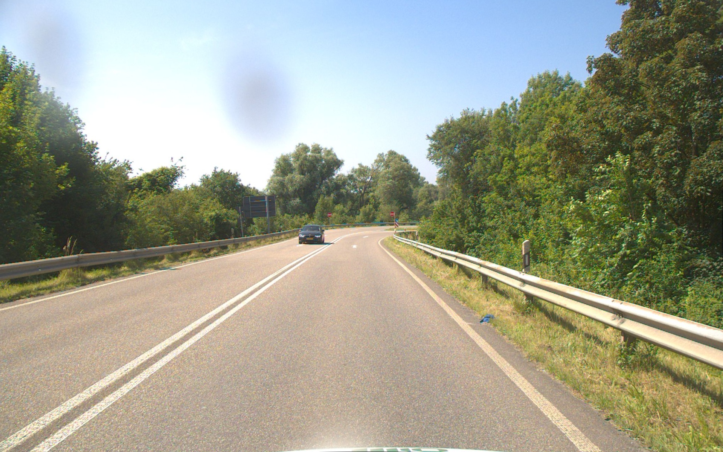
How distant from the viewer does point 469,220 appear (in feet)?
142

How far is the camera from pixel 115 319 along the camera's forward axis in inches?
381

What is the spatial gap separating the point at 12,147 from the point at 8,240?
9.95 ft

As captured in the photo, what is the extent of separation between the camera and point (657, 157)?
1987 centimetres

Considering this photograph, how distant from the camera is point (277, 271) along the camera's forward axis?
19.0 meters

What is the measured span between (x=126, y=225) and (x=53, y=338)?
22423mm

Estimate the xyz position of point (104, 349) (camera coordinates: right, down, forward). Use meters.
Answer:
(-3.20, 1.47, 7.39)

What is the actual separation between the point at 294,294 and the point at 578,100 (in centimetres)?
2674

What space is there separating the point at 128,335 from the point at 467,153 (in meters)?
61.6

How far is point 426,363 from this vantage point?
676 cm

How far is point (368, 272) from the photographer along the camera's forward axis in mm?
19417

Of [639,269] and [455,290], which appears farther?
[639,269]

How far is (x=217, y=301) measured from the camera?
1187 cm

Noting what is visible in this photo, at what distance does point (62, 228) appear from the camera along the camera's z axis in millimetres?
25430

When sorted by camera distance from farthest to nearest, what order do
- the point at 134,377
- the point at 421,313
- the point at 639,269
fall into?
the point at 639,269 > the point at 421,313 > the point at 134,377

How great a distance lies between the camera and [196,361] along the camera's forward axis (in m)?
6.71

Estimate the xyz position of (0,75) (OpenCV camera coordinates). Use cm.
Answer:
(-1618, -615, 2680)

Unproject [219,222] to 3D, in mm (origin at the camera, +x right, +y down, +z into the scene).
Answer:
(-13480, -10, 55328)

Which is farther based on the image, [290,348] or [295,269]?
[295,269]

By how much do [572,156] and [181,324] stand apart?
1812cm

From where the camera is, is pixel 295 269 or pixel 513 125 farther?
pixel 513 125

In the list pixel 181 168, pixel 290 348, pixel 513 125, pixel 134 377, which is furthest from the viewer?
pixel 513 125

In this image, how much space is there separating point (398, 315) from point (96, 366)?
5.18 metres
